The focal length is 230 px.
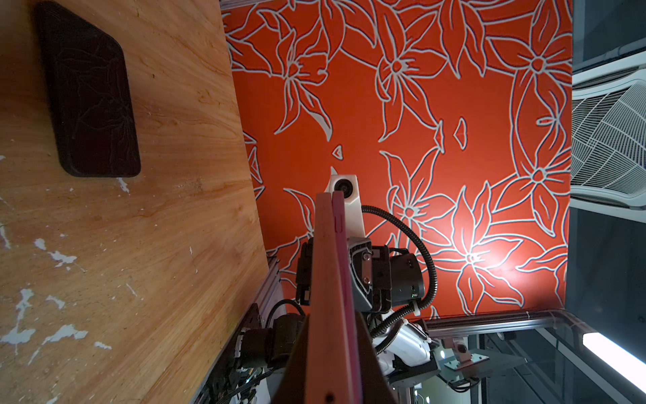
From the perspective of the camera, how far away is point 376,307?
0.723ft

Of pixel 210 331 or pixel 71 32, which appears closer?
pixel 71 32

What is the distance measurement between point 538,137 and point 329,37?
0.66 meters

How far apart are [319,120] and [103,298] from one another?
1.921ft

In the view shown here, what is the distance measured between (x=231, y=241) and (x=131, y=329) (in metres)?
0.24

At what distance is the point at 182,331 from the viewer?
0.32m

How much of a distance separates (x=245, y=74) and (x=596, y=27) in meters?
2.97

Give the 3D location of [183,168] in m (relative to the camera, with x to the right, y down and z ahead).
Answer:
(-0.234, -0.038, 0.364)

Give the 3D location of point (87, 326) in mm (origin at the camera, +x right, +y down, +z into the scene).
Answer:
(-223, 115, 210)

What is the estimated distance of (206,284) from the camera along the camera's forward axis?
384 mm

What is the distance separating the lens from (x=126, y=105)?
26.5 centimetres

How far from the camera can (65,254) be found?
0.659 feet

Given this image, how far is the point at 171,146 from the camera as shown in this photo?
1.133 ft

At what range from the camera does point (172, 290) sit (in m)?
0.31

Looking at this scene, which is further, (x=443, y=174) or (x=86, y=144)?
(x=443, y=174)

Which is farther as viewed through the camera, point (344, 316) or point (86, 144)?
point (86, 144)

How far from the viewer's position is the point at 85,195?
22.2 cm

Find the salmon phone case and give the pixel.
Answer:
(323, 280)
